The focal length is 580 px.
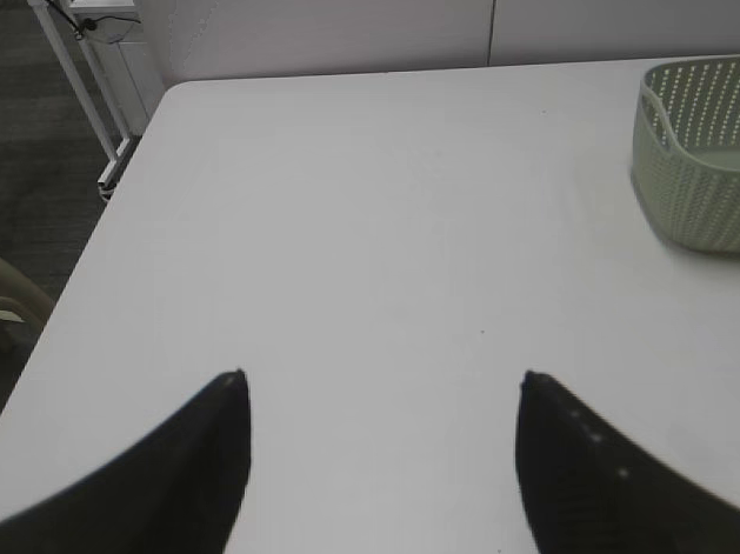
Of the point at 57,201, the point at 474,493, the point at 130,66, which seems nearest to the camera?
the point at 474,493

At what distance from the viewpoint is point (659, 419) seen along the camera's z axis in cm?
36.0

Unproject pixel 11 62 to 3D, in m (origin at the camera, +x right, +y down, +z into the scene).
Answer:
(-1.293, -0.773, 2.078)

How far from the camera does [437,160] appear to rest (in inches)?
21.51

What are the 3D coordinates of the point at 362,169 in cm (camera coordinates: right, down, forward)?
(-0.7, -10.2, 54.6)

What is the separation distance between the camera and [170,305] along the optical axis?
1.482 ft

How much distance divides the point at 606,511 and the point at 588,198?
0.46 meters

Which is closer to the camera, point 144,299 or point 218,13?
point 144,299

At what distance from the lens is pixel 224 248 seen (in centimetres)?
48.9

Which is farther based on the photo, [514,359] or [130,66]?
[130,66]

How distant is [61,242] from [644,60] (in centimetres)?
133.4

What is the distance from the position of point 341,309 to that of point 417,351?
0.07 meters

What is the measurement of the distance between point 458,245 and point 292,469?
0.714 ft

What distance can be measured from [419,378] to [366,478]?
0.246ft

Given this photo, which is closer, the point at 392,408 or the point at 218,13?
the point at 392,408

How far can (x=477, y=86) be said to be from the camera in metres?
0.63

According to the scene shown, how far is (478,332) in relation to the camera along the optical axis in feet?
1.35

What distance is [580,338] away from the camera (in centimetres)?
40.3

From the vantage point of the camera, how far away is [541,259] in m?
0.45

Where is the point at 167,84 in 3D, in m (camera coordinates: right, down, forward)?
(-0.246, -0.235, 0.701)

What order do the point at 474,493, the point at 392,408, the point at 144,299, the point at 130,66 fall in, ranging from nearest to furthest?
1. the point at 474,493
2. the point at 392,408
3. the point at 144,299
4. the point at 130,66

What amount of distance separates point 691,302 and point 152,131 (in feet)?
1.75

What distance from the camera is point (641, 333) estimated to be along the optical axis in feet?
1.31
